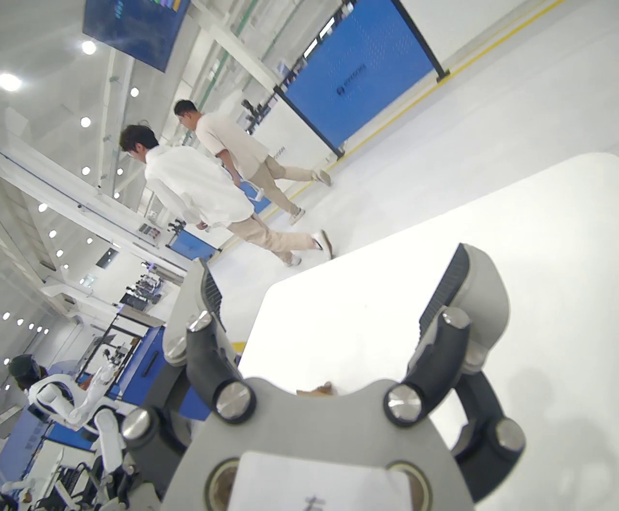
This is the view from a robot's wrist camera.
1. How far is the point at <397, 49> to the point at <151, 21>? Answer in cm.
285.6 centimetres
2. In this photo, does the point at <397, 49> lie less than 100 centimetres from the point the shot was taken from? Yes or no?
no
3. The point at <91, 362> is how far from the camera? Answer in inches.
125.9 inches
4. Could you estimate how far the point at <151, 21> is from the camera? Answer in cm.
246.9 centimetres
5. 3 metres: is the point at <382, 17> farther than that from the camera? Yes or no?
no
